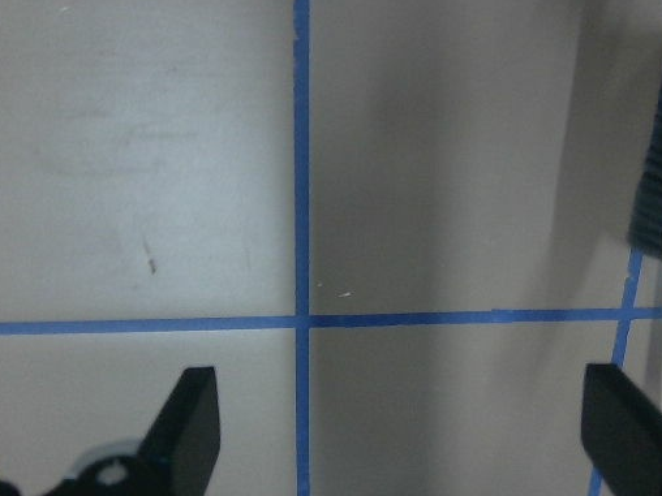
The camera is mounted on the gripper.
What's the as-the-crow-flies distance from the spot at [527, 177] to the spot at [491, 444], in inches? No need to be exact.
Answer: About 9 inches.
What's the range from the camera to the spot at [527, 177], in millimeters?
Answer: About 405 millimeters.
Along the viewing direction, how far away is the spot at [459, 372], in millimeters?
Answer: About 458 millimeters.
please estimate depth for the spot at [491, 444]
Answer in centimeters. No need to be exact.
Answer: About 48 centimeters.
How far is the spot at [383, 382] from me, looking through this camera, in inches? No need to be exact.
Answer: About 18 inches.
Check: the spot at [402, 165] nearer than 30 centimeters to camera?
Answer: No.
